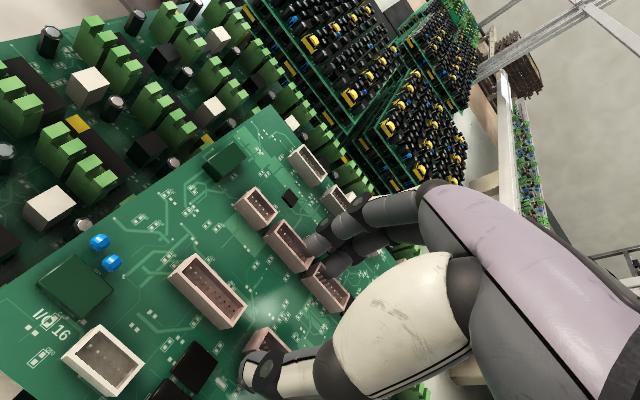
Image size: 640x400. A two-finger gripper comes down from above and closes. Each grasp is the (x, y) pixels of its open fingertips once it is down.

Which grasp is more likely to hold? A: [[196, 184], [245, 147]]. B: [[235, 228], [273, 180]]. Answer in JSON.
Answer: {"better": "A", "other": "misses"}

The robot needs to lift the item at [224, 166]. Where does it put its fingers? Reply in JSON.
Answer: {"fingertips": [[189, 196], [249, 138]]}

